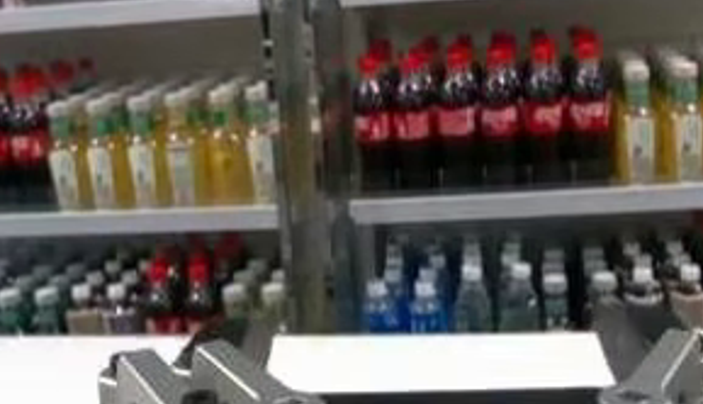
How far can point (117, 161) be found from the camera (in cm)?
142.6

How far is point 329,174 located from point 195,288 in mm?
338

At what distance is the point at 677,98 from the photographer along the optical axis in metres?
1.213

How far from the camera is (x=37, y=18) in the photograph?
140.6 cm

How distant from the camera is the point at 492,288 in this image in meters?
1.384

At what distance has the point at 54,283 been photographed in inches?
61.71

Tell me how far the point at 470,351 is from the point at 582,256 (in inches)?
34.14

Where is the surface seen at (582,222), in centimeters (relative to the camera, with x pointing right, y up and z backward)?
(43.7, -3.9, -149.7)

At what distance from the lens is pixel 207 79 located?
154.2cm

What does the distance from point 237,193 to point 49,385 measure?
0.808 m

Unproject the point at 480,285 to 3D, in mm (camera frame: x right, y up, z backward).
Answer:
(216, -138, -1335)

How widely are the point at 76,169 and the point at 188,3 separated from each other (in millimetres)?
353

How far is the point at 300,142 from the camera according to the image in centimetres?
125.9

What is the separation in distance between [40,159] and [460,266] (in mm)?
767

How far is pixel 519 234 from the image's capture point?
147.6 cm

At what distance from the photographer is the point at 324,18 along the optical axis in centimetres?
125.9

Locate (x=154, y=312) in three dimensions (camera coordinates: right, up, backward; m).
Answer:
(-0.339, -0.190, -1.453)
